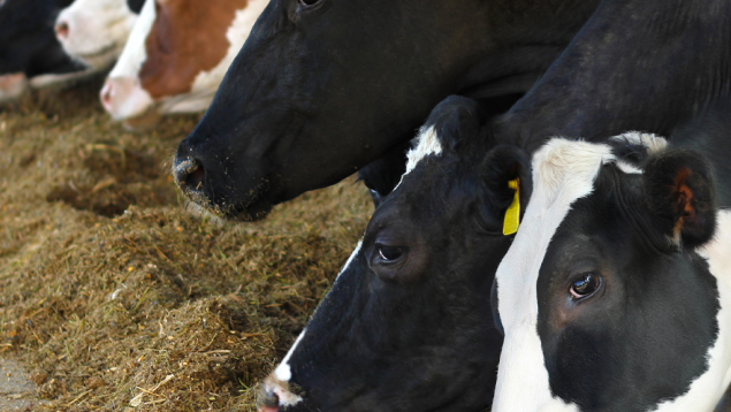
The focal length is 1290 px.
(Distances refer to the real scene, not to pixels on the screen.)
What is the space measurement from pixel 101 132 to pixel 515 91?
3.03m

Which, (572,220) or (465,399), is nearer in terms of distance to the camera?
(572,220)

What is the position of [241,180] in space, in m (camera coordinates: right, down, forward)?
(-0.37, -0.08, 3.85)

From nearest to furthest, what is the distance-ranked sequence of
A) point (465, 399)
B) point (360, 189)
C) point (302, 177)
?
point (465, 399) → point (302, 177) → point (360, 189)

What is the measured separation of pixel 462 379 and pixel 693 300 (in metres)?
0.79

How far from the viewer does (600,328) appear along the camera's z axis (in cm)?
252

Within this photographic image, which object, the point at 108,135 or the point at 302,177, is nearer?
the point at 302,177

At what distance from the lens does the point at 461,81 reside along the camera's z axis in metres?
3.71

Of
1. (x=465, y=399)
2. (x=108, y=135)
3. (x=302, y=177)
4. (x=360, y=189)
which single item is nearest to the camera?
(x=465, y=399)

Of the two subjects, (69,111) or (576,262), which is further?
(69,111)

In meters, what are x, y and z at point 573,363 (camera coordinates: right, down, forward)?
(0.41, 0.31, 2.52)

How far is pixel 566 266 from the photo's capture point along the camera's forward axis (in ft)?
8.35

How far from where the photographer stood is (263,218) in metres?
4.00

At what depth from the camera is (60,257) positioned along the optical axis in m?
4.44

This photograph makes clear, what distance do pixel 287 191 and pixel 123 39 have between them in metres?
2.90

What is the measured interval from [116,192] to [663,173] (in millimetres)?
3326

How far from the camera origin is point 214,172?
3.88m

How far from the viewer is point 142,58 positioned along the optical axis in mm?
5597

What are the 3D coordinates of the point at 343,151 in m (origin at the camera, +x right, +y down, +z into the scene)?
(-0.06, -0.16, 3.77)

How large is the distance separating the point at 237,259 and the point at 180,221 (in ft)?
1.27

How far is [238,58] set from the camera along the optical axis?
393 centimetres

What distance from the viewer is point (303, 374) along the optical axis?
128 inches

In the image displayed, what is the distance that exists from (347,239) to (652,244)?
210cm
